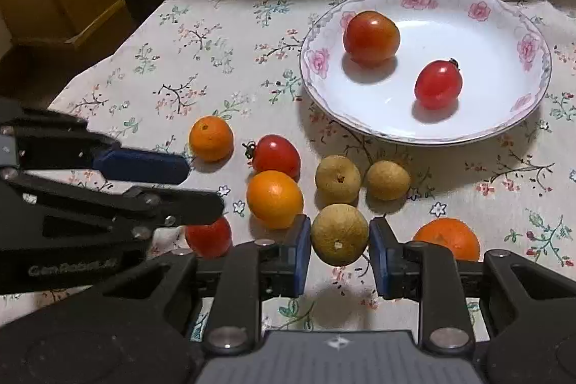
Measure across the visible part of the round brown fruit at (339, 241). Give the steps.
Actual span ≈ 2.3 cm
Edge pixels: (339, 203), (339, 266)
Span in the image = 266 - 203 = 63 px
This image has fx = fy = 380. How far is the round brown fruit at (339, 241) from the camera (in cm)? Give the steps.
Depth = focal length · actual span / span in the image = 380 · 2.3 / 63 = 13.9 cm
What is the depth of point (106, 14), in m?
0.77
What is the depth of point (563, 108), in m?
0.24
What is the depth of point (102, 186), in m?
0.25
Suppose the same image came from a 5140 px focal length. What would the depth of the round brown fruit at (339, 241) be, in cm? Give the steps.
Depth = focal length · actual span / span in the image = 5140 · 2.3 / 63 = 187.7 cm
